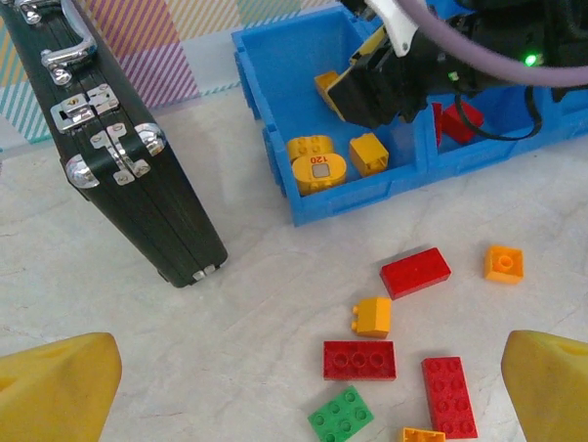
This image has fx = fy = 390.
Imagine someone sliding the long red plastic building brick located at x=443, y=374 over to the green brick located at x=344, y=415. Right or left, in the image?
left
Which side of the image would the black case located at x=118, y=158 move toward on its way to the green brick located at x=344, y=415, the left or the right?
right
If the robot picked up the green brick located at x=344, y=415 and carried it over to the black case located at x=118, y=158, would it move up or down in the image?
up
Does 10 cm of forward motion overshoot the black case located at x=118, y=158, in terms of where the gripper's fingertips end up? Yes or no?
No.
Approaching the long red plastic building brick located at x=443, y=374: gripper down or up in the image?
down
